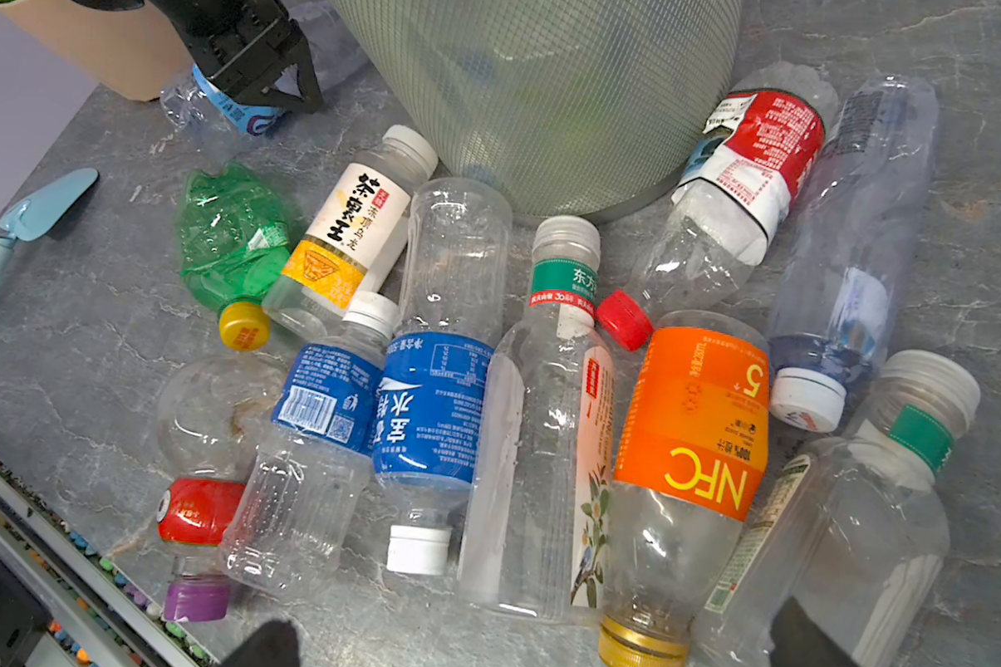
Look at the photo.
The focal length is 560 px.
Which half of a mirrored copy of this photo contains the part of the tan plant pot seen at (130, 51), left or right? Right
Seen from the camera, does reaching the orange-label bottle seen at (694, 446) from its left put the hand between the crushed green bottle seen at (235, 218) and the orange-label bottle seen at (694, 446)? Yes
If a tracker's offset is estimated x minus true x (rightward positive), and it put the estimate on the crushed green bottle seen at (235, 218) when the truth was the orange-label bottle seen at (694, 446), is the offset negative or positive? Negative
Would the horizontal pixel coordinate of the centre be larger than that of the tan plant pot seen at (130, 51)? Yes
Suppose both were swapped for identical balls at the same spots. Which ball would appear tinier, the crushed green bottle seen at (235, 218) or the orange-label bottle seen at (694, 446)? The crushed green bottle
In a y-up frame laid over the photo, is the y component of the offset vector from the crushed green bottle seen at (235, 218) toward the orange-label bottle seen at (694, 446) positive or negative? Negative
